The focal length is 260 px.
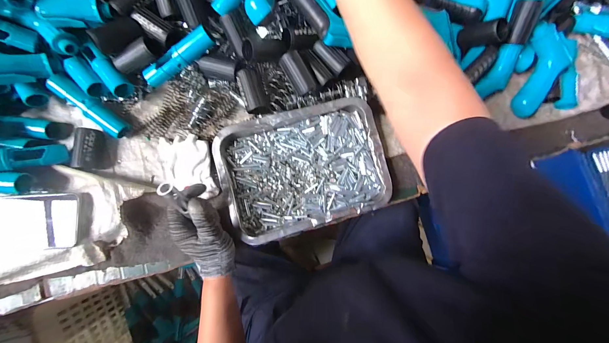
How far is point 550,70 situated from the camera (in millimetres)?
439

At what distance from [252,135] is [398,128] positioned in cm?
23.0

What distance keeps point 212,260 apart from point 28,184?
1.054 ft

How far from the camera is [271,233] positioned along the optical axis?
414 mm

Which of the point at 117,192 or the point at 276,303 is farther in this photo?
the point at 276,303

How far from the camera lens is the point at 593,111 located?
1.619ft

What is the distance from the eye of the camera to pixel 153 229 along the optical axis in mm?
430

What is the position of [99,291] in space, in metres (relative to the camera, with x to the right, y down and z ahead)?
(-0.791, 0.465, 1.010)

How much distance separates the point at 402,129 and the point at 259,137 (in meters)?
0.227

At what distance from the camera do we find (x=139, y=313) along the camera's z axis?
105.0 centimetres

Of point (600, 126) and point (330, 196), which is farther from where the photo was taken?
point (600, 126)

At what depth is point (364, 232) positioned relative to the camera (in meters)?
0.577

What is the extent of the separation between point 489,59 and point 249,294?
0.671 m

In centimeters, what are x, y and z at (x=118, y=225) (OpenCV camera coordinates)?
(-28.6, 8.3, 40.2)

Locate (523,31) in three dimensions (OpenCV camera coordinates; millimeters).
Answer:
(346, -221, 413)

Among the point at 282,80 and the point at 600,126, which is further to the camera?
the point at 600,126

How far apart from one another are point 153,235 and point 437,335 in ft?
1.377

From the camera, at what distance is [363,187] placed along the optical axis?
1.408ft

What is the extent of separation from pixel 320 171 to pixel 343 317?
0.215m

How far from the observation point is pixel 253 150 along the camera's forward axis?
427 millimetres

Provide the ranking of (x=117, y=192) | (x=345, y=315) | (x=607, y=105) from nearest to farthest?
(x=345, y=315) < (x=117, y=192) < (x=607, y=105)

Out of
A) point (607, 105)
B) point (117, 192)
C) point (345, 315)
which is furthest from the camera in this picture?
point (607, 105)

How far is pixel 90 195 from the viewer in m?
0.397
